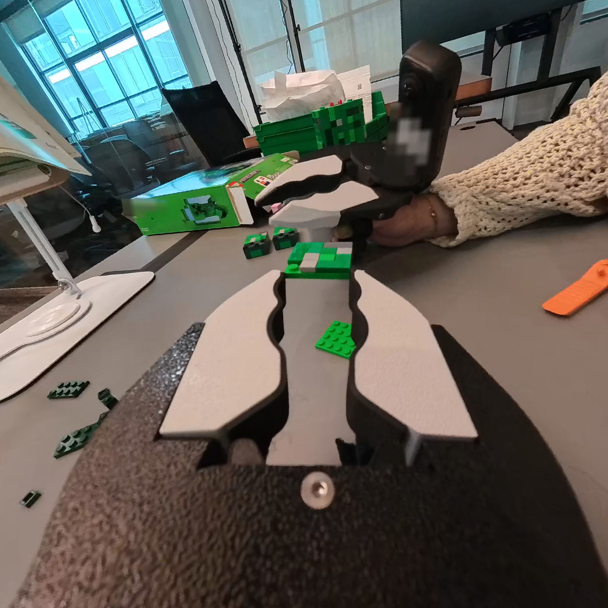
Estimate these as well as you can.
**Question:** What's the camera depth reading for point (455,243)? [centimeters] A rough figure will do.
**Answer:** ~29 cm.

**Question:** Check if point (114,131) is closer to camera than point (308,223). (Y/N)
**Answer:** N.

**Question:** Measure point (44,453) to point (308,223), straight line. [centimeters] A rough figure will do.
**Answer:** ~26 cm.

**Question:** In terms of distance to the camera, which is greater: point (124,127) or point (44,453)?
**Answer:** Point (124,127).

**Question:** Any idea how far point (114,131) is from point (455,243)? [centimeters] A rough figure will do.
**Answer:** ~454 cm.

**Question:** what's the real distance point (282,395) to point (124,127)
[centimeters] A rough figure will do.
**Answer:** ~463 cm.

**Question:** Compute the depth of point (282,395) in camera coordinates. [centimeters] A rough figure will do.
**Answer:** ~7 cm.

